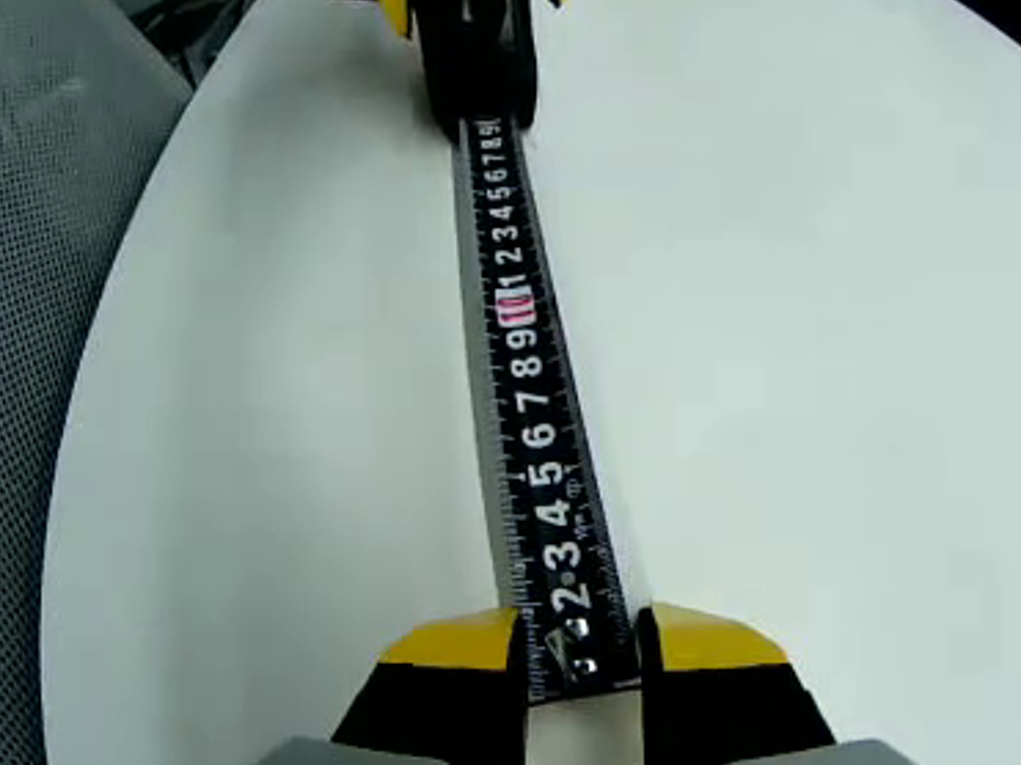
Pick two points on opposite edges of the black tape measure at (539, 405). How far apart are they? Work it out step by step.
True size ≈ 2.5 cm
Opposite edges: (481, 419), (575, 398)
Size in pixels = √((575 − 481)² + (419 − 398)²) = 96 px
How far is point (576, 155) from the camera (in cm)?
21.9
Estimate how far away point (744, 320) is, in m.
0.17
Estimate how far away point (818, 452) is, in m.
0.15
